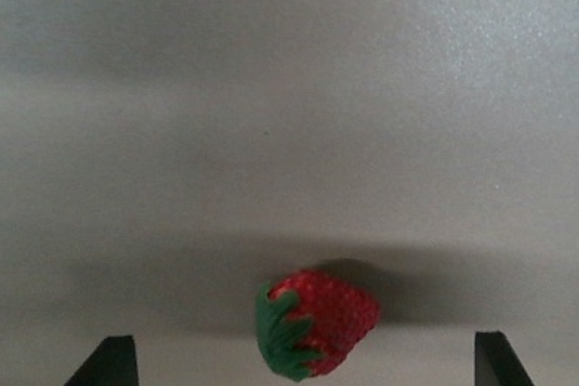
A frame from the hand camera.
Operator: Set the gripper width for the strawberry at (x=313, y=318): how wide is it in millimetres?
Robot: 32 millimeters
